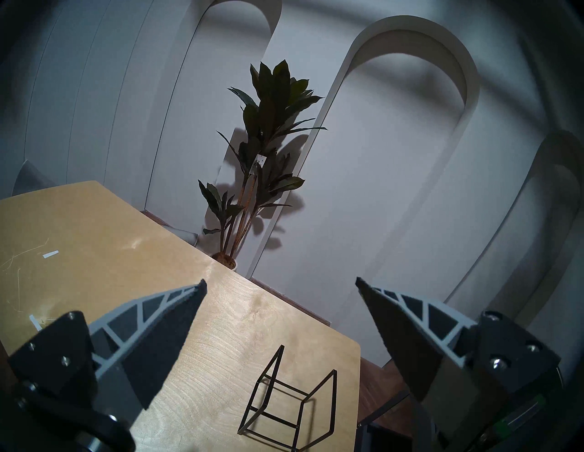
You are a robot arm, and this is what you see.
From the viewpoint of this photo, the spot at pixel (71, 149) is 150 centimeters away.
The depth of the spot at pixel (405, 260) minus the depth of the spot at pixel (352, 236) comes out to -26 centimeters.
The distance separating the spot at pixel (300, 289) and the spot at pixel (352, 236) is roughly 63 centimeters.
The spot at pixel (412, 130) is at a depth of 132 centimeters.
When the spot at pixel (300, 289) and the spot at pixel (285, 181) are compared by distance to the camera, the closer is the spot at pixel (285, 181).
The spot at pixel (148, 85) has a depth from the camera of 157 centimeters.
